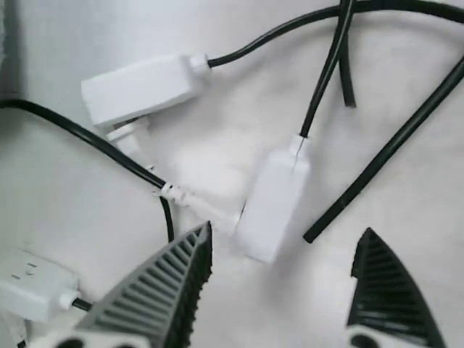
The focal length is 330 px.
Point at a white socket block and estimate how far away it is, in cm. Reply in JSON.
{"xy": [271, 202], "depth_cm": 13.8}
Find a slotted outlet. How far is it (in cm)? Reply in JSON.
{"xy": [32, 279], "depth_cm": 18.1}
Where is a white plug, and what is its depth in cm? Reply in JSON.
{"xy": [195, 201], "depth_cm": 15.0}
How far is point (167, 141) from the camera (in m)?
0.144
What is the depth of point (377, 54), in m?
0.121
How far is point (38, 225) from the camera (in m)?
0.179
